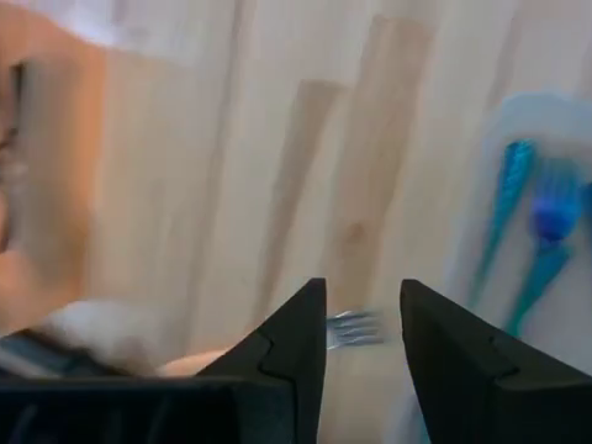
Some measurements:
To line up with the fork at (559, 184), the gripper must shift right.
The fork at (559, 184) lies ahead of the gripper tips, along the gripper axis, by 14 centimetres.
